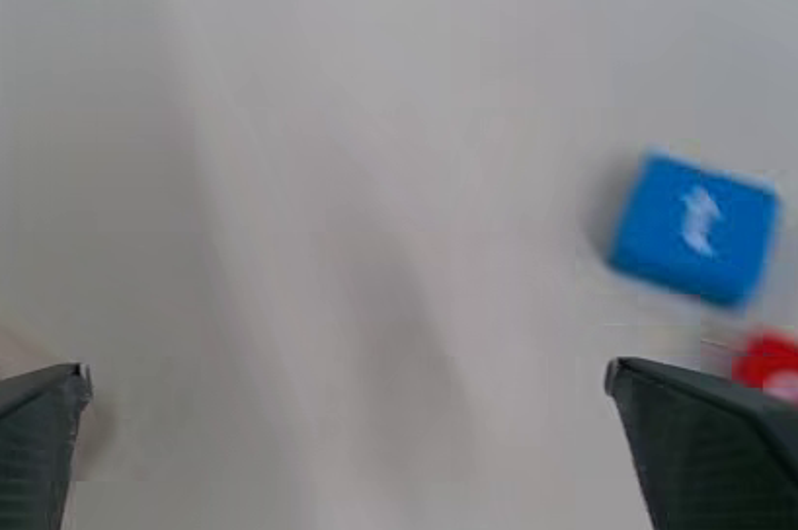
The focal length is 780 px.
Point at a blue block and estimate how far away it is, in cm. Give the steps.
Location: (697, 227)
Endpoints: (626, 207), (767, 254)
Apparent size = sqrt((767 - 626)^2 + (254 - 207)^2) = 149 px
Physical size: about 3.2 cm
Depth = focal length * physical size / apparent size = 780 * 3.2 / 149 = 16.8 cm
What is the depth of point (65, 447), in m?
0.097
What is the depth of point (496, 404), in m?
0.165
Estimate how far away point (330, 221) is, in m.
0.198
